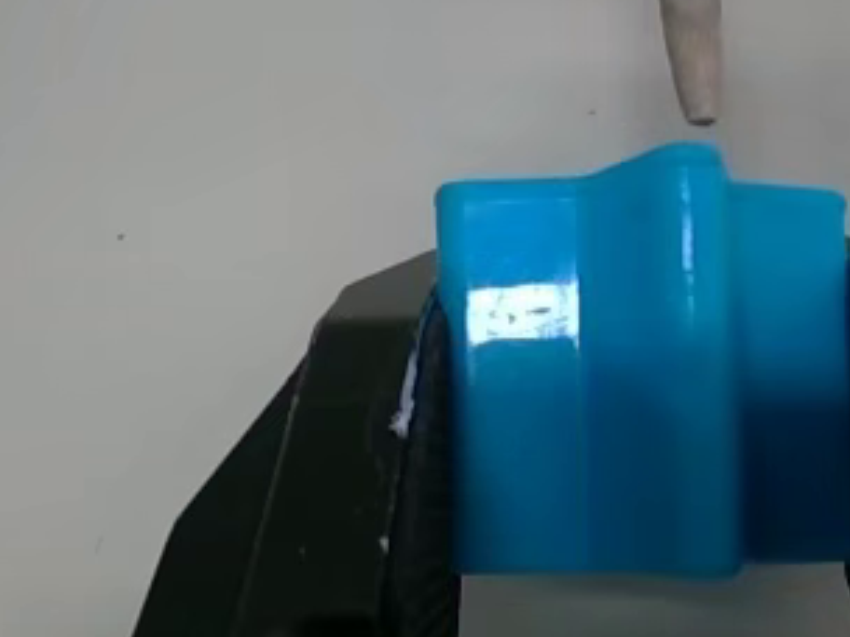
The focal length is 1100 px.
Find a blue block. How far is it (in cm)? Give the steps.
Location: (647, 311)
Edge pixels: (637, 160), (658, 573)
Apparent span = √((658 − 637)² + (573 − 160)²) = 414 px
True span ≈ 2.9 cm
Depth = focal length × true span / apparent span = 1100 × 2.9 / 414 = 7.7 cm
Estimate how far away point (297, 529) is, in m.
0.06
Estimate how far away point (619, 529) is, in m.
0.08
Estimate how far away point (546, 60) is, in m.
0.11
